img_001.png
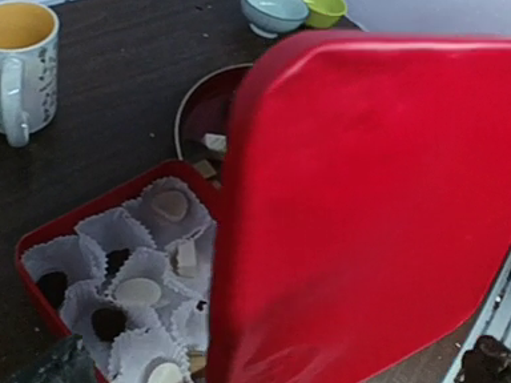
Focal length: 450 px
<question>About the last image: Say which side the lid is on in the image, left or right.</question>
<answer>right</answer>
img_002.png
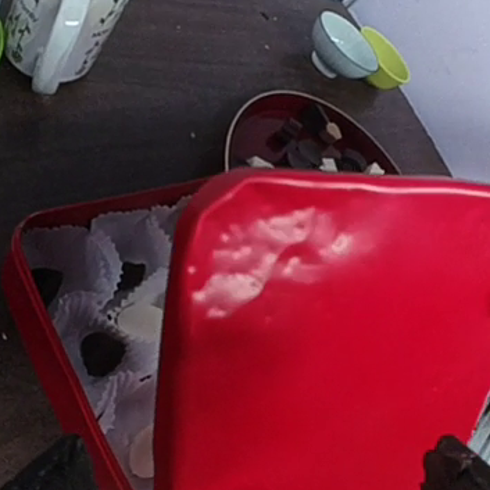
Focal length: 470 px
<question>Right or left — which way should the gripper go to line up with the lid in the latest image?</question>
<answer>right</answer>
